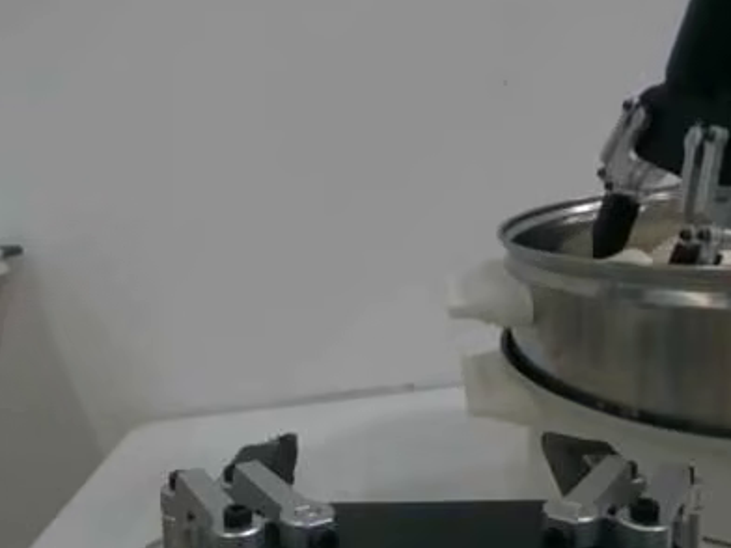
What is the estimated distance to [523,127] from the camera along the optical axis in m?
0.64

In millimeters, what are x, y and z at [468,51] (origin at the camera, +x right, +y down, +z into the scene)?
(106, -227, 631)

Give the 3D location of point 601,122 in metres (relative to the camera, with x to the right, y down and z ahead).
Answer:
(0.248, -0.159, 0.639)

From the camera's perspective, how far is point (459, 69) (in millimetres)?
635

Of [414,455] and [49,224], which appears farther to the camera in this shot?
[49,224]

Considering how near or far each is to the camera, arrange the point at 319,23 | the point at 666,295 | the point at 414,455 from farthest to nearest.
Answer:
the point at 319,23 → the point at 414,455 → the point at 666,295

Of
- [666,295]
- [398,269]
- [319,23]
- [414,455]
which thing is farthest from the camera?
[398,269]

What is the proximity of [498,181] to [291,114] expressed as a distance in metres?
0.23

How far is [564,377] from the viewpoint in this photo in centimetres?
30.2

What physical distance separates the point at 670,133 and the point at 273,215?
437 mm

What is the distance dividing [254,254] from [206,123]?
14.6 centimetres

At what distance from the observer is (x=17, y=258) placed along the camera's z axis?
2.283 ft

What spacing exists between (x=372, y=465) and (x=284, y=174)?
31.6cm

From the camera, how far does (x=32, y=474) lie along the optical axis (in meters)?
0.75

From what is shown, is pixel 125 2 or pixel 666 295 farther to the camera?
pixel 125 2

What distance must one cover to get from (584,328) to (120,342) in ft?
1.90

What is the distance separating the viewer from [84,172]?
2.209ft

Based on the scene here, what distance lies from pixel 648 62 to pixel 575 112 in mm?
87

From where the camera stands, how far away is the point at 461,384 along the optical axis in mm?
700

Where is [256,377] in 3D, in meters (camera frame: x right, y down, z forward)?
(-0.126, 0.120, 0.714)

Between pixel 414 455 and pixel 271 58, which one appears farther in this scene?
pixel 271 58

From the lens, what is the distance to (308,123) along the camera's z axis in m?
0.65

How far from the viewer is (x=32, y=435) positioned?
0.74 metres
